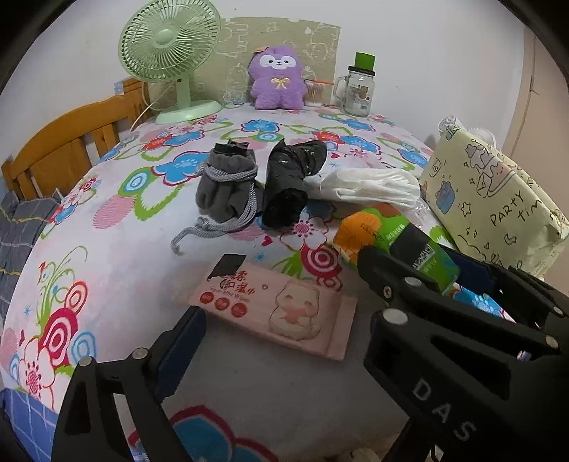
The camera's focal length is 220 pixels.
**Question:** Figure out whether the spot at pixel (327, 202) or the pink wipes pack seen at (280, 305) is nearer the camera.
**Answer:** pink wipes pack seen at (280, 305)

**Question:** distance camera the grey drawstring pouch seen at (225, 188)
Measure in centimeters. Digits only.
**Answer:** 15.1

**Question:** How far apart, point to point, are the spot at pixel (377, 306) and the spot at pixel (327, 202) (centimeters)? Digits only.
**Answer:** 10.7

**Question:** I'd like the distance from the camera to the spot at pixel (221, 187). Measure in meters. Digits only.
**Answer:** 0.150

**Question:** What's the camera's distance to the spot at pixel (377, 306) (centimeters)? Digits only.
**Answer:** 12.9

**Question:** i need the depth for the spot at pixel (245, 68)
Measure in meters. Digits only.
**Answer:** 0.456

